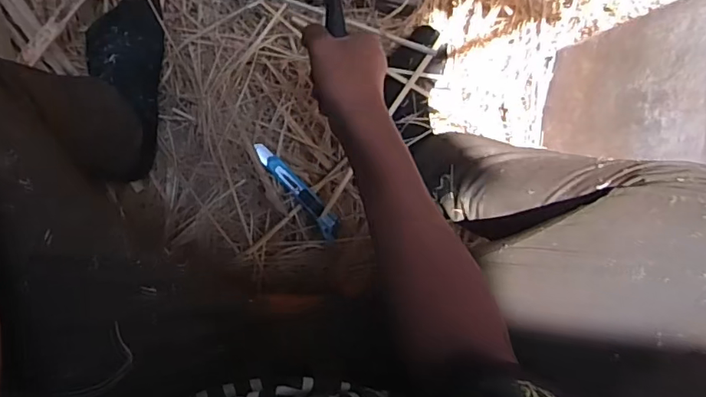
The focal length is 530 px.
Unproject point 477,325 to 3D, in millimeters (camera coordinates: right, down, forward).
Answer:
(93, 97, 414)

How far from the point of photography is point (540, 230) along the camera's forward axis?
1.591 feet

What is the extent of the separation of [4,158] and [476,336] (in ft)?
1.130

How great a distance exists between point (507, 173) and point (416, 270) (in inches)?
8.41

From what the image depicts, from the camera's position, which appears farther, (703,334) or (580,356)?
(580,356)

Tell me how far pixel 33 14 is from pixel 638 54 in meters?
0.761

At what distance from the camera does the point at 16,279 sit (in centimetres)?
30.5

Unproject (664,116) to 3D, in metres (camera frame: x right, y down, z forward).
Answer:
(0.349, -0.093, 0.634)

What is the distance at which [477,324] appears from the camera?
0.415 meters

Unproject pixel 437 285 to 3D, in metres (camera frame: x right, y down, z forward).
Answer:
(0.065, 0.069, 0.429)

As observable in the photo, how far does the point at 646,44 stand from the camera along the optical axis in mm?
668

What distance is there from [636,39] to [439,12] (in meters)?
0.250

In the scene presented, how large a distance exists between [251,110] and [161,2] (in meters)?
0.197

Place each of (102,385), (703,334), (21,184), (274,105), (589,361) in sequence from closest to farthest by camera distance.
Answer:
(21,184) → (102,385) → (703,334) → (589,361) → (274,105)

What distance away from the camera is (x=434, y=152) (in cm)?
70.0

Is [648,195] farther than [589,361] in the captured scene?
No

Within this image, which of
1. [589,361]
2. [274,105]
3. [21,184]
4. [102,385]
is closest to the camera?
[21,184]

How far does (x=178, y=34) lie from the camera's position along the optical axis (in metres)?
0.697

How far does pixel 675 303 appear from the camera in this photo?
418mm

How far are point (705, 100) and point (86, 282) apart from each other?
0.614 metres

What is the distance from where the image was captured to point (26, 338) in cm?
31.7

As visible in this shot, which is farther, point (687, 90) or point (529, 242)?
point (687, 90)

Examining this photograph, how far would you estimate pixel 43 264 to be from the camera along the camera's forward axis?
1.037ft
